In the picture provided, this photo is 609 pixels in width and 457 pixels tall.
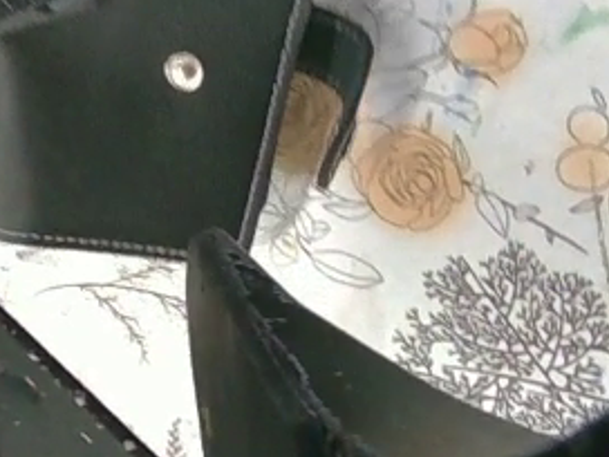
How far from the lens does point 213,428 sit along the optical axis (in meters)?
0.12

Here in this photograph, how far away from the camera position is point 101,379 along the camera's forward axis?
311 mm

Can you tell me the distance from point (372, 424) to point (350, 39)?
178 millimetres

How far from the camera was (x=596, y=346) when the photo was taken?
251mm

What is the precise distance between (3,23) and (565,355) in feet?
0.51

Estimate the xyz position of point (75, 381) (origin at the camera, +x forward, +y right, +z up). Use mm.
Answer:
(317, -76, -51)

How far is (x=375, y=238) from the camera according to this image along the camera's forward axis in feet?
0.89

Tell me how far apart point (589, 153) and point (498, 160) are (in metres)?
0.02

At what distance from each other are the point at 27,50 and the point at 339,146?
9.1 cm

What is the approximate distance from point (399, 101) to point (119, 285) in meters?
0.11

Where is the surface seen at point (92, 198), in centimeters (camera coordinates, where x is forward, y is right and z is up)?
(23.8, -5.3, 0.7)

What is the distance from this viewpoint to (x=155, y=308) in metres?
0.30

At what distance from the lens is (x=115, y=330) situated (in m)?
0.31

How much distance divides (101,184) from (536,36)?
0.11 metres

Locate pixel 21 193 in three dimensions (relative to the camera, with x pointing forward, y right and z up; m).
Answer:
(0.236, -0.071, 0.008)

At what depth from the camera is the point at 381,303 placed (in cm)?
27.2

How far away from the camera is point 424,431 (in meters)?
0.08

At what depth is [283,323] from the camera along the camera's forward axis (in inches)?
4.15
